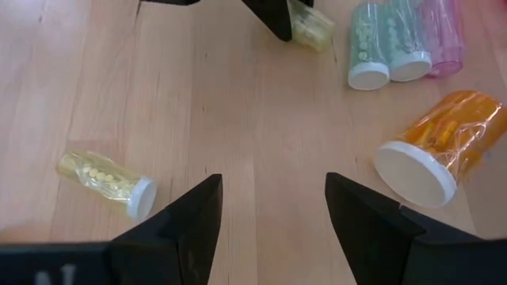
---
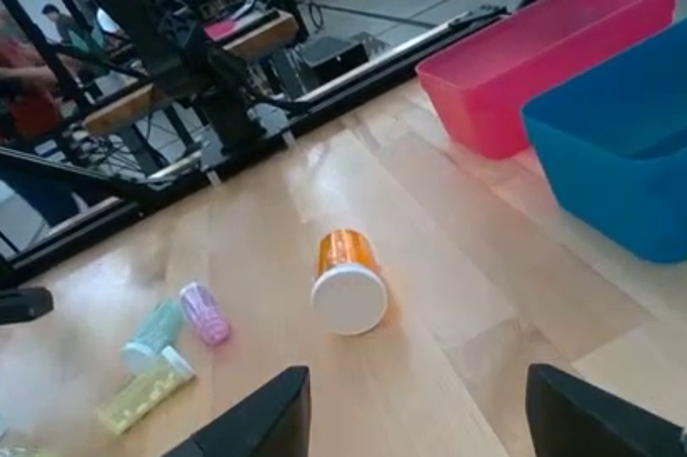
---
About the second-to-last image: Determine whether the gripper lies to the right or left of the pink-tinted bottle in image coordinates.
left
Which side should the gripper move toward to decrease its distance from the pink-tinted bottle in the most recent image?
left
